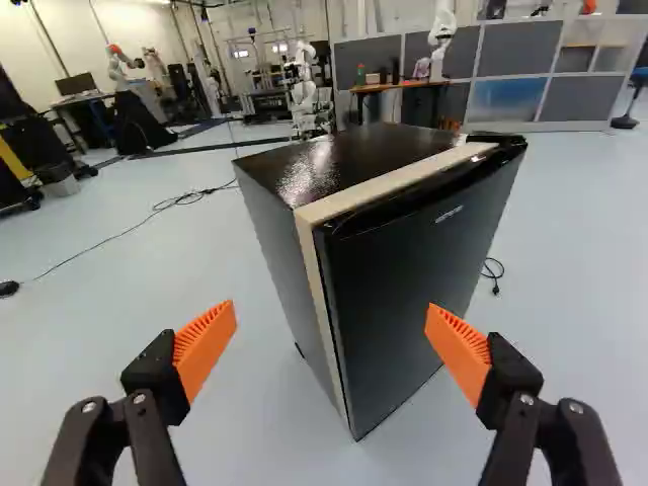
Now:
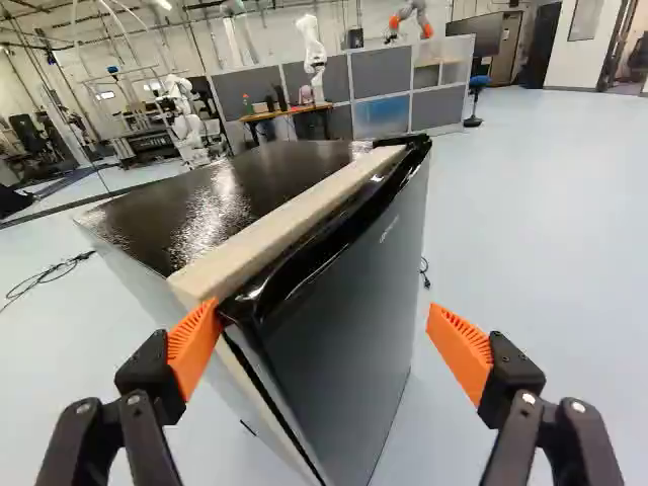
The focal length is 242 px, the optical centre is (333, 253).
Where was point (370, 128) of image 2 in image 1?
[489, 111]
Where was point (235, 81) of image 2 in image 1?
[355, 49]
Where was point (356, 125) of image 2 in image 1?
[472, 107]
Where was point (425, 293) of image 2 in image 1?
[489, 297]
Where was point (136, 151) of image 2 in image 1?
[257, 109]
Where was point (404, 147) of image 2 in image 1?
[494, 146]
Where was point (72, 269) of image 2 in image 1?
[199, 199]
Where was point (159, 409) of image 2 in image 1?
on the gripper
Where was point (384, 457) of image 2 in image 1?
[399, 413]
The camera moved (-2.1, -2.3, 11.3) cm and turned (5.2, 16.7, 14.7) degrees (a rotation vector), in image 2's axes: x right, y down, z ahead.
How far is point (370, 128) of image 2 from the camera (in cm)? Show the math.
Match in image 1: (489, 111)
Lens distortion: small
Corrected for the turn = (489, 111) rotated by (-5.2, -16.7, -14.7) degrees = (368, 131)
Parallax in y = 131 - 128 = 3 px, too small to triangulate
Depth ≈ 360.1 cm
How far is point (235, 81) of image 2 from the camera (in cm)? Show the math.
Match in image 1: (355, 49)
Lens distortion: small
Corrected for the turn = (355, 49) rotated by (-5.2, -16.7, -14.7) degrees = (236, 86)
Parallax in y = 86 - 81 = 5 px, too small to triangulate
Depth ≈ 268.2 cm
